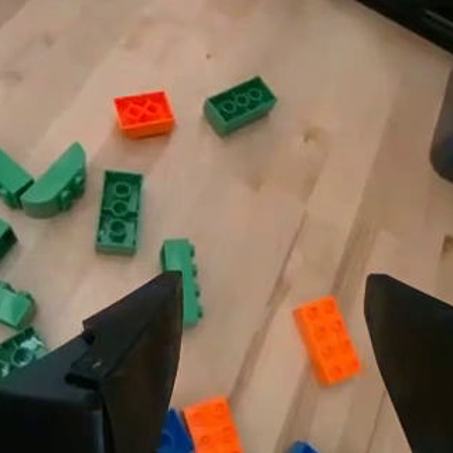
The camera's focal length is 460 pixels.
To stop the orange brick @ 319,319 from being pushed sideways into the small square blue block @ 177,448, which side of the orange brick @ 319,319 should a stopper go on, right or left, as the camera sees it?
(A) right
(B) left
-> B
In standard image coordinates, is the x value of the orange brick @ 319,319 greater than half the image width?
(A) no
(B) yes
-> B
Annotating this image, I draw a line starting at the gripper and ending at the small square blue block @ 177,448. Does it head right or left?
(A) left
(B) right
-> A
